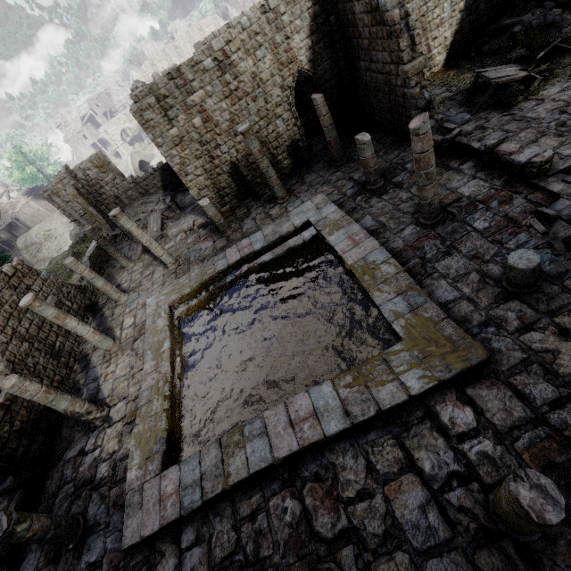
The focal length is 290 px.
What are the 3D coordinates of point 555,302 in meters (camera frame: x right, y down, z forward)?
(6.09, 0.39, 6.45)

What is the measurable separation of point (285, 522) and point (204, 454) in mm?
2670

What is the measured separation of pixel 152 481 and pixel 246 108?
16.0 metres

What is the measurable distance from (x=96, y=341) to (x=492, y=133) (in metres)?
18.3

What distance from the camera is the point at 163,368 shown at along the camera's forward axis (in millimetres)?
10633

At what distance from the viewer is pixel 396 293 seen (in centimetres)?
806

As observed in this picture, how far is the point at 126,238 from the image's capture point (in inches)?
872

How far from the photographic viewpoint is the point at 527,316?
6.54m

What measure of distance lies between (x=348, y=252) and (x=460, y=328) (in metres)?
4.28

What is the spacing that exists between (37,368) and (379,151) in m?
18.3

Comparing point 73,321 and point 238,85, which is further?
point 238,85

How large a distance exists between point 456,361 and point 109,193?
26.9m

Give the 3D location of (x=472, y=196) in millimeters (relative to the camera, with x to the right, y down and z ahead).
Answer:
(6127, -2910, 9359)

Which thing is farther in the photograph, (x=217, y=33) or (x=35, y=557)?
(x=217, y=33)

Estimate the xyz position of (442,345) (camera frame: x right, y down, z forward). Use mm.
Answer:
(3618, 1392, 6598)

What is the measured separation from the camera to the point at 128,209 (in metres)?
23.9

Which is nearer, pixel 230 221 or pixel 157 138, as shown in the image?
pixel 157 138

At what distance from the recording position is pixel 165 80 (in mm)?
12898

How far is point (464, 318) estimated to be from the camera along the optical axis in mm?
7148

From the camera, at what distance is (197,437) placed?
344 inches

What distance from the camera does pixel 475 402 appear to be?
5938 mm

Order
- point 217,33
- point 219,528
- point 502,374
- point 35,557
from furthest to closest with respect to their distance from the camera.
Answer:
point 217,33 > point 35,557 > point 219,528 > point 502,374

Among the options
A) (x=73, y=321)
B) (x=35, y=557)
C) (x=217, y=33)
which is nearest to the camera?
(x=35, y=557)
